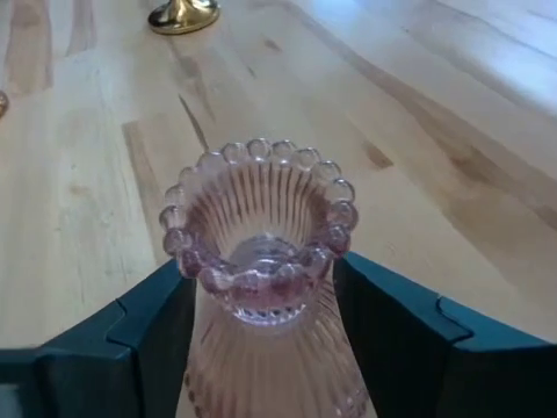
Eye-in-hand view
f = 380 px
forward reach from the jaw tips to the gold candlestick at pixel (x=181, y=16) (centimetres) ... 27.1
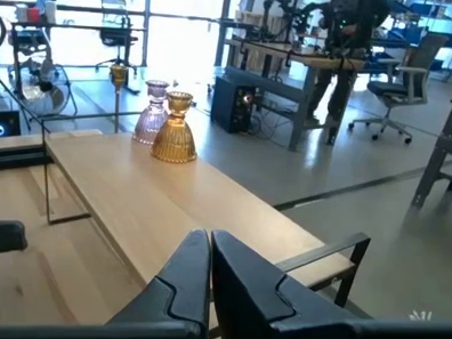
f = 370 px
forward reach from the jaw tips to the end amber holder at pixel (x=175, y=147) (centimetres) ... 41.9
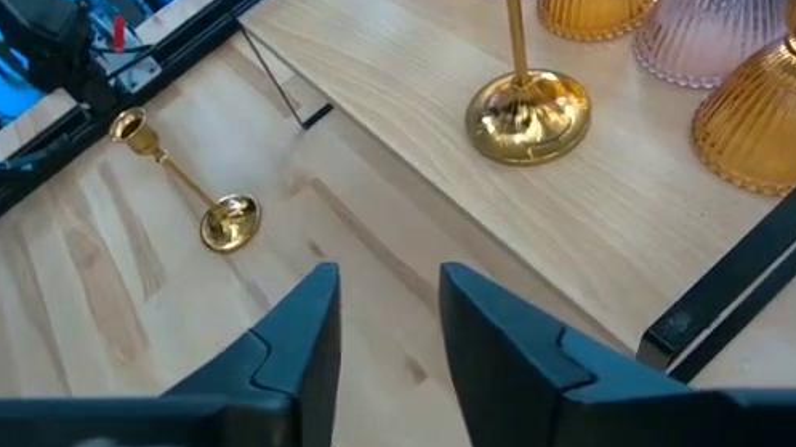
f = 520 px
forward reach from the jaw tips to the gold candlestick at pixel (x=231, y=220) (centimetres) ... 37.9
